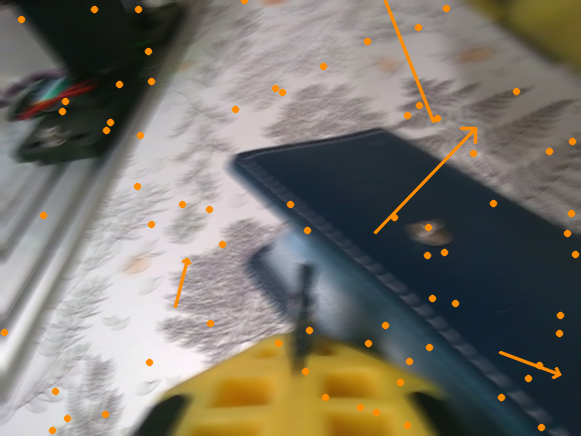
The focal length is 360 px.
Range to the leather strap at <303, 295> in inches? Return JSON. {"answer_in": 3}
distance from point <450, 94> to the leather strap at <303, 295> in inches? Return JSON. {"answer_in": 5}
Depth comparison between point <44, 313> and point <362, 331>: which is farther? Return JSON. {"answer": "point <44, 313>"}
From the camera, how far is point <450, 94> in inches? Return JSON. {"answer_in": 7}
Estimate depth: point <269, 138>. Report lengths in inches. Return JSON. {"answer_in": 7}
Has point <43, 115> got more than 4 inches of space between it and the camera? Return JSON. {"answer": true}
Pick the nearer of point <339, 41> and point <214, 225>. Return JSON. {"answer": "point <214, 225>"}
